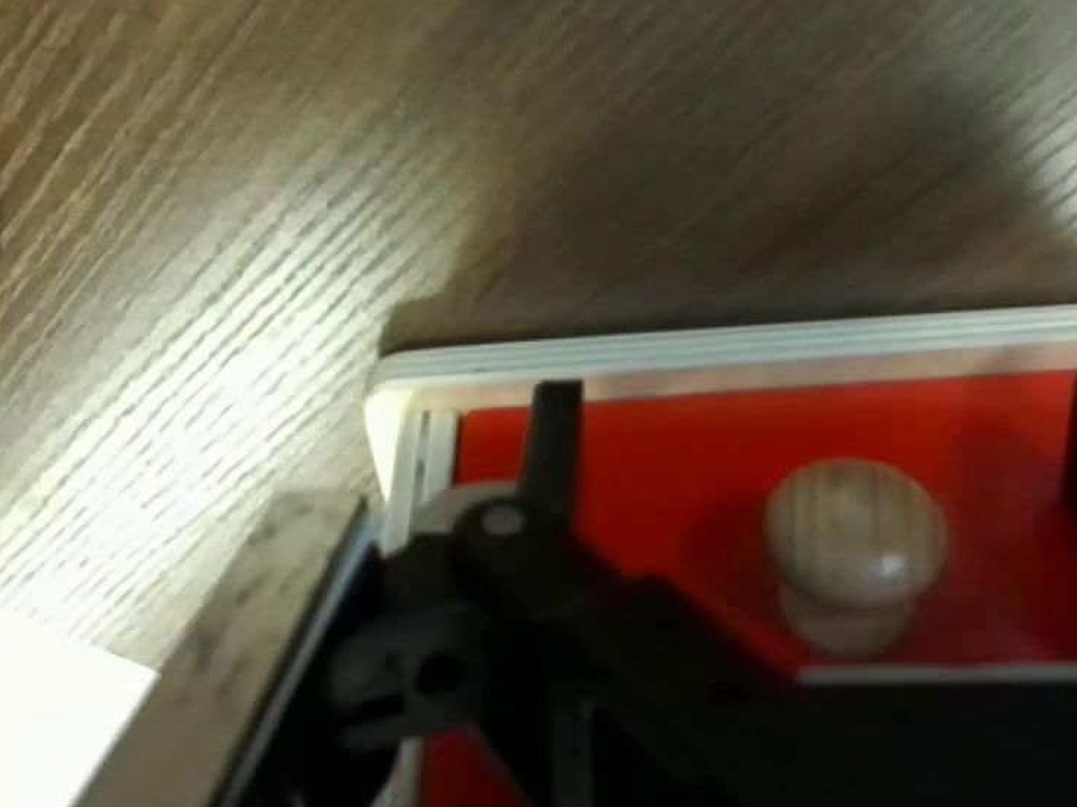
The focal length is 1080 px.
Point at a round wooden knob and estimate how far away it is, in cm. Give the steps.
Pixel: (855, 521)
Edges: (767, 533), (946, 533)
Span in pixels = 946 - 767 = 179 px
True span: about 2.5 cm
Depth = focal length * true span / span in pixels = 1080 * 2.5 / 179 = 15.1 cm
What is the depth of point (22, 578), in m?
0.230
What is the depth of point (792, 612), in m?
0.154
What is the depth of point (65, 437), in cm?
20.5
